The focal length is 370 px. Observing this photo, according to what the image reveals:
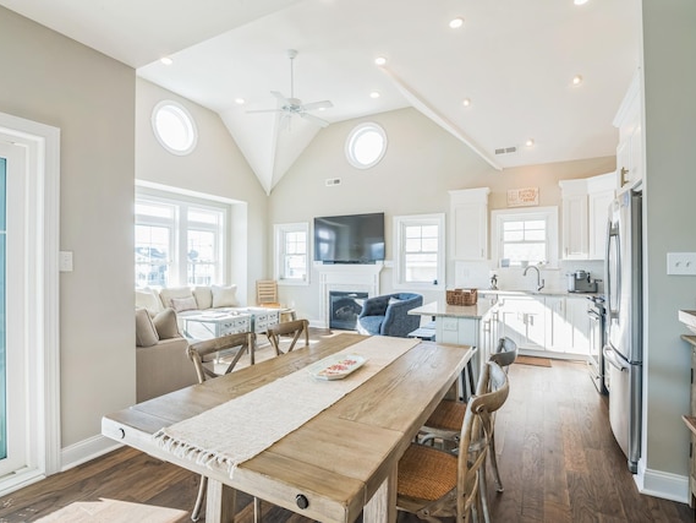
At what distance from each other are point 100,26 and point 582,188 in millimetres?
5561

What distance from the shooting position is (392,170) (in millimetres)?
6640

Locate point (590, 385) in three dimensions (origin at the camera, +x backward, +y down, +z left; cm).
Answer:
(-397, 132, -257)

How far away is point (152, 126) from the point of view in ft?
18.0

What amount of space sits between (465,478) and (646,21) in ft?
8.44

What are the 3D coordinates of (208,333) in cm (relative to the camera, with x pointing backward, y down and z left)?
(-506, 101, 195)

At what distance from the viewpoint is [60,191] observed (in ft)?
7.36

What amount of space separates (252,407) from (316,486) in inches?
21.7

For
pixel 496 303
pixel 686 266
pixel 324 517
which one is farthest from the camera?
pixel 496 303

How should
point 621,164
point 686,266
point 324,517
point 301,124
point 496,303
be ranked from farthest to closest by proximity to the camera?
point 301,124, point 496,303, point 621,164, point 686,266, point 324,517

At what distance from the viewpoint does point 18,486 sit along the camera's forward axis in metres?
2.04

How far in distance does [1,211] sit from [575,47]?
190 inches

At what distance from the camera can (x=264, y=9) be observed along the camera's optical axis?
2028mm

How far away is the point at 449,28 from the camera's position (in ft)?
12.0

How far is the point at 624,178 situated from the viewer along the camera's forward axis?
111 inches

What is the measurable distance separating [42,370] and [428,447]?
7.38 ft

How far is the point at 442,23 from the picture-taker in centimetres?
363

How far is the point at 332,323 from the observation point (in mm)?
7178

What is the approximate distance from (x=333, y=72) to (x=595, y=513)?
5249 millimetres

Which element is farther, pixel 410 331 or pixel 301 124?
pixel 301 124

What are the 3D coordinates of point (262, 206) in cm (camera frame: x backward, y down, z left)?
(-770, -116, 181)

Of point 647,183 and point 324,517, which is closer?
point 324,517

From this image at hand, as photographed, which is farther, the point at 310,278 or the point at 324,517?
the point at 310,278
